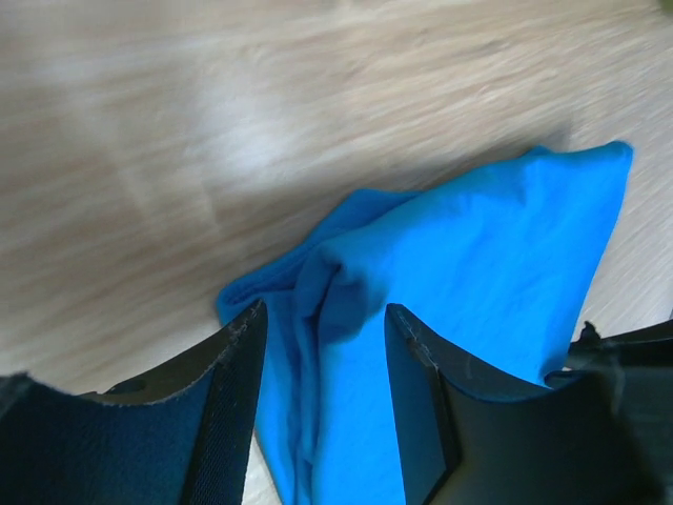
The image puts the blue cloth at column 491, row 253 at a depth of 199mm.
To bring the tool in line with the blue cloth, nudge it right.
